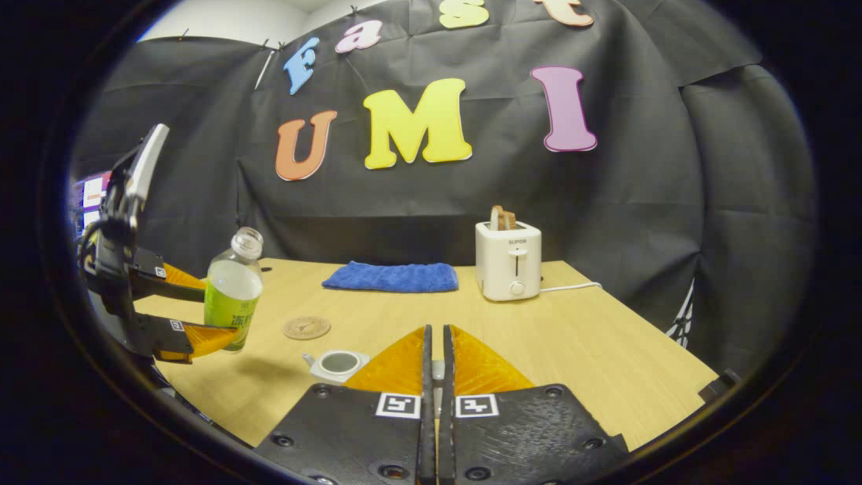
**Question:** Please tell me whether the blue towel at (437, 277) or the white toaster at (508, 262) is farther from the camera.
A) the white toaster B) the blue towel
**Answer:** B

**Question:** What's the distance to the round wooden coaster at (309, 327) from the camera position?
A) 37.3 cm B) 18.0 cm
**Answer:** A

